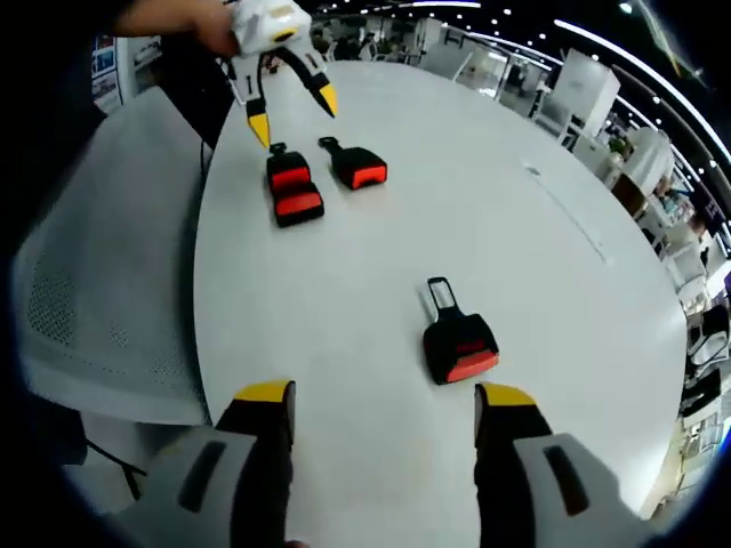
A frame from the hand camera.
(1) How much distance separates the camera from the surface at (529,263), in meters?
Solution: I'd estimate 0.245 m.
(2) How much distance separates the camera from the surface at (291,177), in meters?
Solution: I'd estimate 0.242 m.
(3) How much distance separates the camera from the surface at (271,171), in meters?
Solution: I'd estimate 0.233 m.
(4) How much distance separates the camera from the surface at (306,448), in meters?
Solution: I'd estimate 0.129 m.
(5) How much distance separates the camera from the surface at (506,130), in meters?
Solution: I'd estimate 0.565 m.
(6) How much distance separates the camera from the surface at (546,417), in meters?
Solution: I'd estimate 0.148 m.
